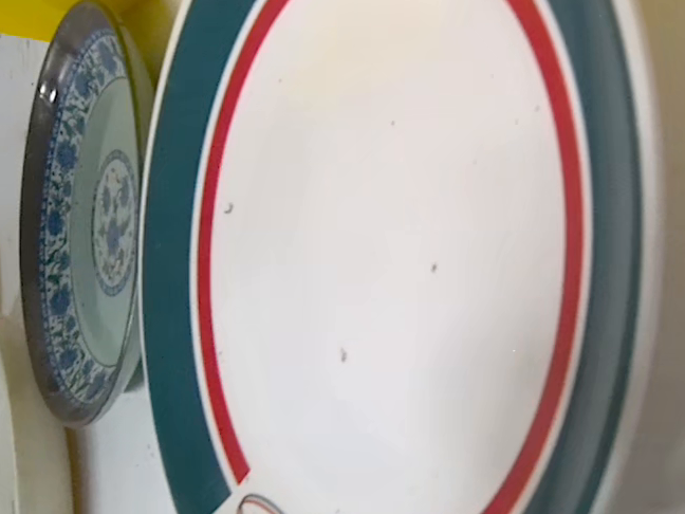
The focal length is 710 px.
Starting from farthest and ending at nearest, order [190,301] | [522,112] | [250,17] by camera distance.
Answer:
[190,301] → [250,17] → [522,112]

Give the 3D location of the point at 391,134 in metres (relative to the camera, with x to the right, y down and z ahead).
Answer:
(0.012, -0.024, 0.155)

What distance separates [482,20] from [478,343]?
5.6 centimetres

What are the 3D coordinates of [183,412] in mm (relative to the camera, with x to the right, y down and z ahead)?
(-43, 42, 216)

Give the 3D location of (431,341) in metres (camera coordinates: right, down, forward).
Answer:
(0.019, 0.016, 0.142)

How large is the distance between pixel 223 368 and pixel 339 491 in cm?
5.9

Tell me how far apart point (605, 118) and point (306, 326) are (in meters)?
0.102

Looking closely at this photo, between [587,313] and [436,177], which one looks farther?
[436,177]

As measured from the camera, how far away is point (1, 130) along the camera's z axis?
0.495 m

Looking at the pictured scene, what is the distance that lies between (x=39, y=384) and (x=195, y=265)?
138mm

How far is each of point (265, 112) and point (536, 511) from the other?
12.8 centimetres

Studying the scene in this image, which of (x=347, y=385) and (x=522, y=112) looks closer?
(x=522, y=112)

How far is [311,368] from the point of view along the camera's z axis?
0.179m

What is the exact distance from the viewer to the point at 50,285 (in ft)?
1.155

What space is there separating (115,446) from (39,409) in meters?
0.047

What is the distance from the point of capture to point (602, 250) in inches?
3.84

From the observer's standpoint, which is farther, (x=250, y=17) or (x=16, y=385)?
(x=16, y=385)

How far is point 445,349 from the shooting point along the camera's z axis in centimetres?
13.9

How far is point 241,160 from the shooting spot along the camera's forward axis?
0.690 ft

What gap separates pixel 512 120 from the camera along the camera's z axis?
0.410 feet

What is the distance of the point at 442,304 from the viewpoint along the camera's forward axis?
14.0 centimetres

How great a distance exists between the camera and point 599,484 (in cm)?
9.0

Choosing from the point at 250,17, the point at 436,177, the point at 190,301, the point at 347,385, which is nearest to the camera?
the point at 436,177
